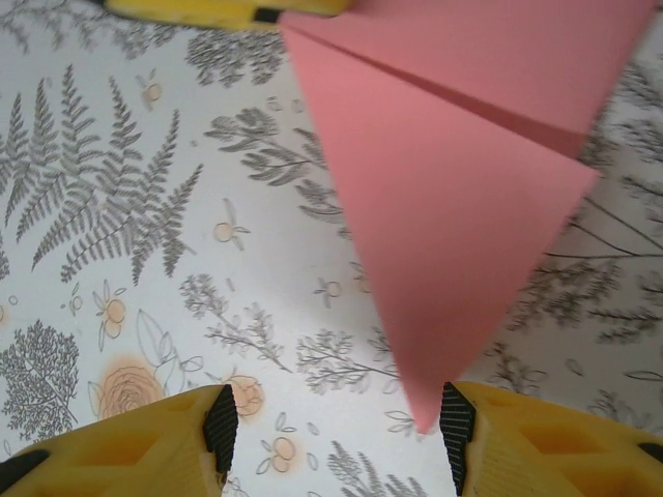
lateral correction for the pink paper @ [457, 202]: right
